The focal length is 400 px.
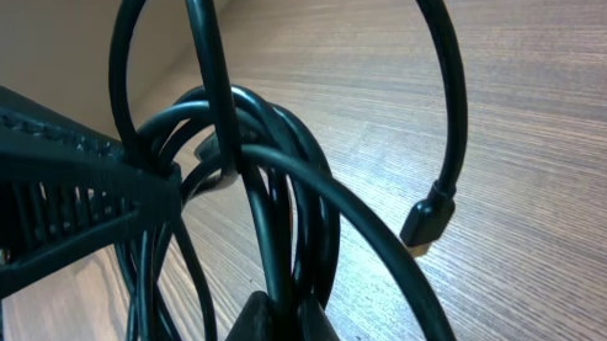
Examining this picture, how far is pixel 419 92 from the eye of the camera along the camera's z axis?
406mm

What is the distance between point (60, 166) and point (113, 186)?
0.018m

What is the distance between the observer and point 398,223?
1.084ft

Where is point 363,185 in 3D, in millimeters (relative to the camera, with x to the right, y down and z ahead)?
(56, 14, 375)

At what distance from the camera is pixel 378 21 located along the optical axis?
1.724ft

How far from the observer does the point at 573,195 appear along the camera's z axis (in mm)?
273

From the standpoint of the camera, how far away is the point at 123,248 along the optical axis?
0.155m

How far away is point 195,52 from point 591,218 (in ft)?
2.513

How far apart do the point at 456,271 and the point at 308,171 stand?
0.749 ft

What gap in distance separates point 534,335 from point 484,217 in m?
0.085

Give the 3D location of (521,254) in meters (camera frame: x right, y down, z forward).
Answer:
(0.143, 0.055, 0.268)

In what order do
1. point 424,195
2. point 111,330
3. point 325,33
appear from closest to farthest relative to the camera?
point 424,195
point 111,330
point 325,33

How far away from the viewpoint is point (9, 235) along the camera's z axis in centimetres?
12.9

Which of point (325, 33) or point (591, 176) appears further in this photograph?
point (325, 33)

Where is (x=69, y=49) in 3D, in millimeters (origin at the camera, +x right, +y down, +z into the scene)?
(-456, -235, 750)

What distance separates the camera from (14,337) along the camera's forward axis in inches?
21.73

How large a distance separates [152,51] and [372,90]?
59.1 centimetres

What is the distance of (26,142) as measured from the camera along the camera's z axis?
124 mm

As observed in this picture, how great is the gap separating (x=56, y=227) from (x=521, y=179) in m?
0.295

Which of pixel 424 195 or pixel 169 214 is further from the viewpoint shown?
pixel 424 195

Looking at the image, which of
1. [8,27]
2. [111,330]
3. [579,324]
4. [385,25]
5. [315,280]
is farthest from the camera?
[8,27]

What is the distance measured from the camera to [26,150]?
0.394 ft

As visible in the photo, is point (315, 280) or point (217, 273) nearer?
point (315, 280)
